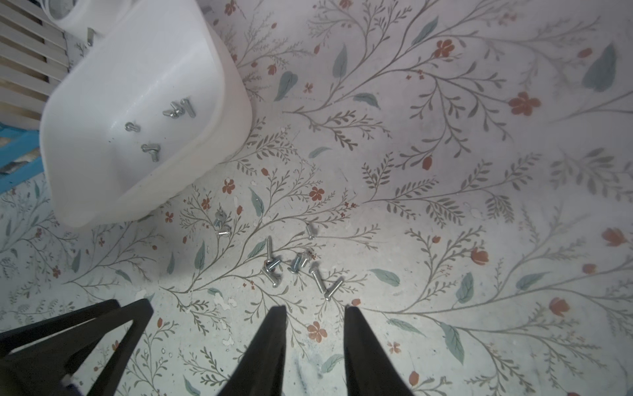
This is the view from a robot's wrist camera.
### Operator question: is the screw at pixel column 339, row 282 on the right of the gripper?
yes

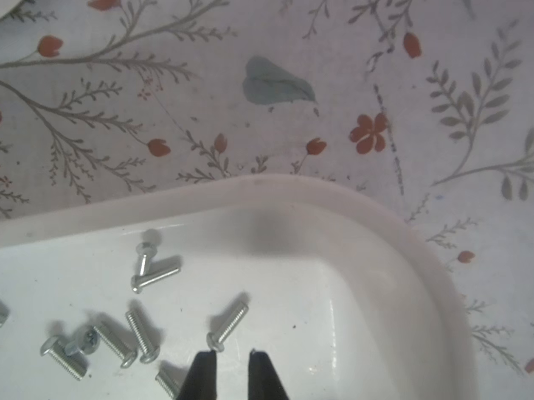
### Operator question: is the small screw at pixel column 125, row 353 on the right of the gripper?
no

